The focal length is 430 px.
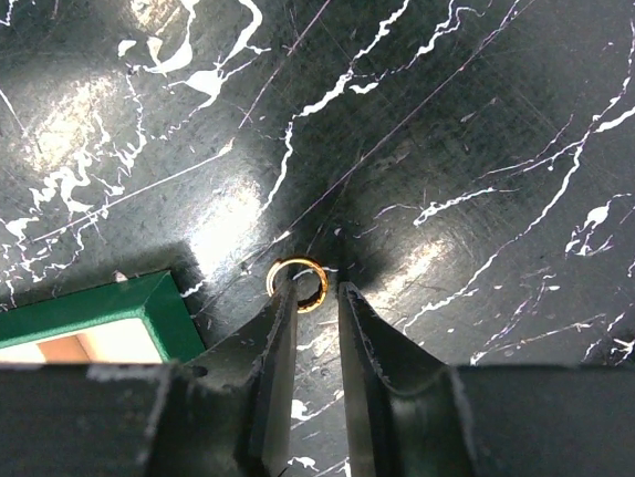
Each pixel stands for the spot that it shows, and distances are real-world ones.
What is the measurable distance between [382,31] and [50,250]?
12.9cm

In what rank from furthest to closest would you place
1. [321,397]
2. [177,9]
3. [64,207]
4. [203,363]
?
[321,397]
[64,207]
[177,9]
[203,363]

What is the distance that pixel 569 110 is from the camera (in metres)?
0.13

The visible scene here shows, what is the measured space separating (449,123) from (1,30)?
0.13 meters

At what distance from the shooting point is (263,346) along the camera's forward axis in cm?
8.9

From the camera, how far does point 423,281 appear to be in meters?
0.15

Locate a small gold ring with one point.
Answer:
[298,283]

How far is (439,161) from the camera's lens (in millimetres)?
134

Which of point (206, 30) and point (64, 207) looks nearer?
point (206, 30)

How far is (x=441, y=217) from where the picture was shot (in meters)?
0.14

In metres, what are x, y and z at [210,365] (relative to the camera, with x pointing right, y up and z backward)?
(-0.019, -0.023, -0.079)

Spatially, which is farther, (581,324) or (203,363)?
(581,324)

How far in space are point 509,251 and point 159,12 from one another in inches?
5.15

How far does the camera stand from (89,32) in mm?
122

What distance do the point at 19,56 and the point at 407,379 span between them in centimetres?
13.7

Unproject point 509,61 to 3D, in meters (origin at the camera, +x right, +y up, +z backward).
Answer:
(0.055, 0.051, -0.123)

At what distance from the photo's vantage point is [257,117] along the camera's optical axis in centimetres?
13.0

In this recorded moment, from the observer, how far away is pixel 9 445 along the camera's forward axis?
3.0 centimetres
